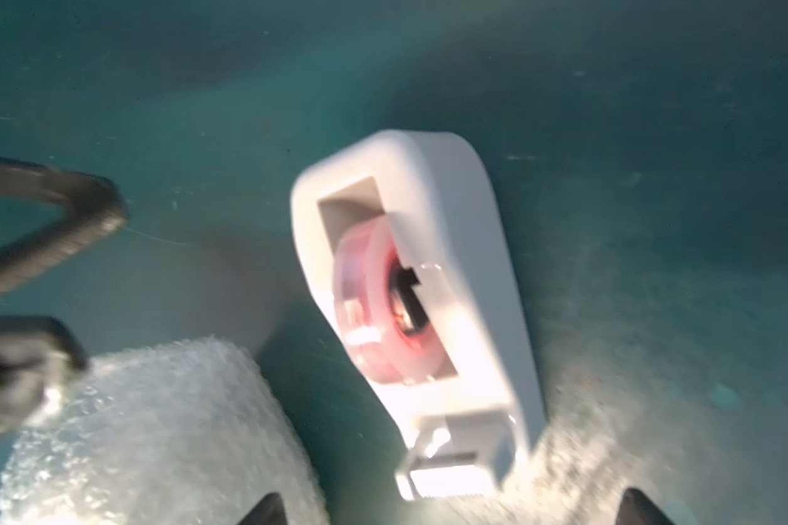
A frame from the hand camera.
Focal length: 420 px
The bubble wrap located at (130, 482) — depth? No need to be exact.
Answer:
148 millimeters
Longest visible extent of the white tape dispenser located at (401, 249)? No need to be exact.
Answer:
112 millimeters
Is the breadth of the white tape dispenser located at (401, 249) smaller than 100 millimeters?
Answer:
yes
